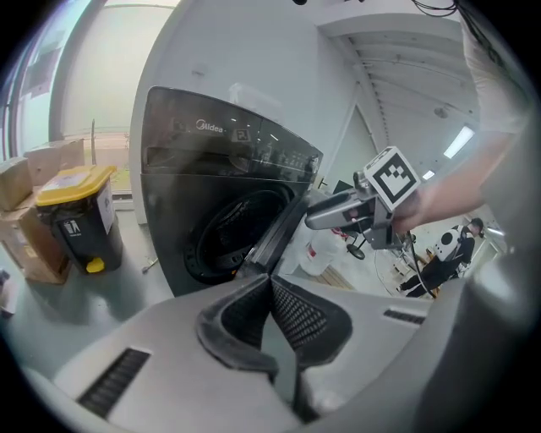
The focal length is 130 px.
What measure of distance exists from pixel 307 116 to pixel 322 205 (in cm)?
152.8

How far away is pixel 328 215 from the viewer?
7.64 inches

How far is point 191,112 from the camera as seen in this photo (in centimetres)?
15.4

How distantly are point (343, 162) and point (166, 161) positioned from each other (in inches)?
127.62

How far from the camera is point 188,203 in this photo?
23.8 centimetres

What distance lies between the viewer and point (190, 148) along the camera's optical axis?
0.186 m

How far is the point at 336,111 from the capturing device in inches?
56.41

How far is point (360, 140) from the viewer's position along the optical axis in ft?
8.621

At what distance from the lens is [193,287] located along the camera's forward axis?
396 mm

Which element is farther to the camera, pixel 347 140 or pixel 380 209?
pixel 347 140

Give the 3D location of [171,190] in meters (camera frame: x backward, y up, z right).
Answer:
(-0.200, 0.044, -0.187)

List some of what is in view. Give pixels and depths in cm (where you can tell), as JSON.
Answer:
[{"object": "machine", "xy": [220, 170], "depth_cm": 24.5}, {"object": "yellow-lidded bin", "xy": [76, 216]}]

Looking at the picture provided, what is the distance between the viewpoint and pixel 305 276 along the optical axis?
1.152 m

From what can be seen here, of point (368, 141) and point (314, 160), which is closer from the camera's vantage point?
point (314, 160)

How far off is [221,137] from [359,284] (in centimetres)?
232.5

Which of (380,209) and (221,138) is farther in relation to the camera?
(221,138)

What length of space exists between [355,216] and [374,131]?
4.505 m

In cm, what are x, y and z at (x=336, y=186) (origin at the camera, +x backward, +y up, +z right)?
(-244.0, 58.0, 133.5)
